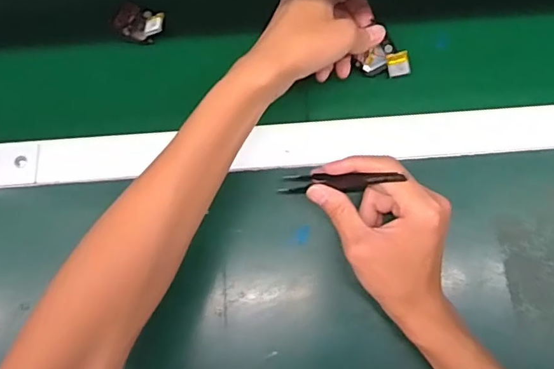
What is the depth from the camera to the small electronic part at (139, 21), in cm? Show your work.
Edge pixels: (113, 22), (164, 22)
True size parallel to the image plane ≈ 5.0 cm
Size in pixels = 164 − 113 = 51 px
Focal length ≈ 500 px
Depth = focal length × true size ÷ size in pixels = 500 × 5.0 ÷ 51 = 49.0 cm
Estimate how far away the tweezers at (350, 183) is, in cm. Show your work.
Edge pixels: (284, 180), (407, 179)
True size parallel to the image plane ≈ 9.7 cm
Size in pixels = √((407 − 284)² + (180 − 179)²) = 123 px
Depth = focal length × true size ÷ size in pixels = 500 × 9.7 ÷ 123 = 39.4 cm
